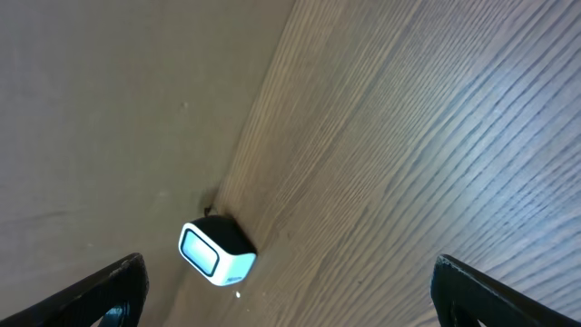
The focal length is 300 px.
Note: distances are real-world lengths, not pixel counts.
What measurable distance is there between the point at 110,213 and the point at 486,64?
55.0cm

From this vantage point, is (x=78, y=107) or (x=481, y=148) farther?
(x=78, y=107)

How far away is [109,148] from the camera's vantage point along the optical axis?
0.402m

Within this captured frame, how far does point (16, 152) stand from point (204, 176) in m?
0.274

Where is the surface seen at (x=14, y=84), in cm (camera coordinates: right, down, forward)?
(-27.4, -7.8, 29.2)

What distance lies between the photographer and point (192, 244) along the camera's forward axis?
523 mm

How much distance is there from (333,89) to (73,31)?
287 mm

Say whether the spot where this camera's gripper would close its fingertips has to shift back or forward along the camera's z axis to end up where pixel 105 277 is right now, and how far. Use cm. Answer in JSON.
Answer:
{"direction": "back", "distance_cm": 1.9}

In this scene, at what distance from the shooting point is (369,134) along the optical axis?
1.138 ft

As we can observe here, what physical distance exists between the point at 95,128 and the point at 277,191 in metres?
0.265

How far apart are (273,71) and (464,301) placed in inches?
16.53

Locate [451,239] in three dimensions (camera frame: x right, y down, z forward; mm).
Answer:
(163, 77, 291)

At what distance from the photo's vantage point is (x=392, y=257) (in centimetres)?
34.0

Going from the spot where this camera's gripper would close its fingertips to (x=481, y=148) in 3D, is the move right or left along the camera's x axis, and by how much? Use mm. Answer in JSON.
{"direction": "right", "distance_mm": 176}

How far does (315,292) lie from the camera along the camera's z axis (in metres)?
0.434

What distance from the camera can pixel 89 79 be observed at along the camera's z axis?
327 millimetres

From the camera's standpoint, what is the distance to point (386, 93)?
326mm

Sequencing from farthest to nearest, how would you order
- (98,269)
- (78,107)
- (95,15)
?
(98,269) → (78,107) → (95,15)

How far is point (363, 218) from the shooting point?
0.363m

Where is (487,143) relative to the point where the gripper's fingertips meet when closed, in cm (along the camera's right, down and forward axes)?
(18.0, -5.1, 16.7)

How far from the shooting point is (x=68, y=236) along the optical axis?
46.8cm

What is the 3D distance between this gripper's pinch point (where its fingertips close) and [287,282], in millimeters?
416

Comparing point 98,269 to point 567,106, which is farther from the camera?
point 98,269

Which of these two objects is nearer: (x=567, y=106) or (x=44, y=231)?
(x=567, y=106)

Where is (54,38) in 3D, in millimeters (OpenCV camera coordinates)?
(-228, -121, 284)

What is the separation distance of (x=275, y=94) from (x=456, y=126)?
0.260 m

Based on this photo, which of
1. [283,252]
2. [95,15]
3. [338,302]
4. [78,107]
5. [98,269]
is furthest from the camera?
[98,269]
